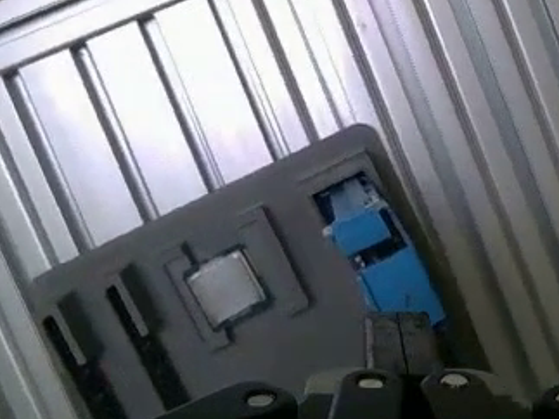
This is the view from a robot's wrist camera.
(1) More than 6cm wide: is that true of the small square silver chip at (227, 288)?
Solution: No.
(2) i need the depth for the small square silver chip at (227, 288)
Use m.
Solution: 0.356m.
